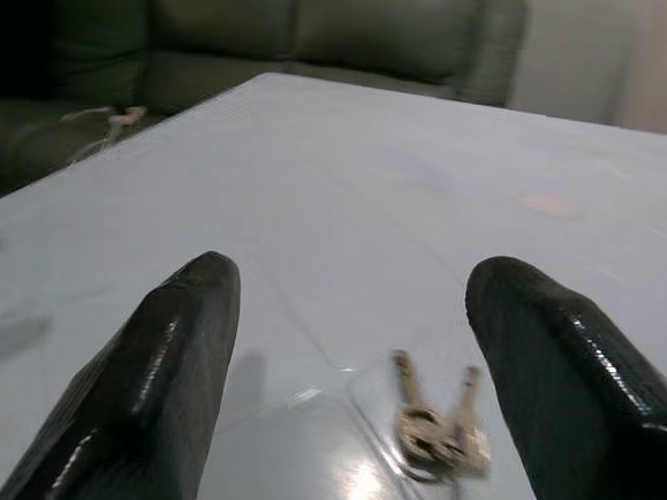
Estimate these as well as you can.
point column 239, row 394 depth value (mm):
187
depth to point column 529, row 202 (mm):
410
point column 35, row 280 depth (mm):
230
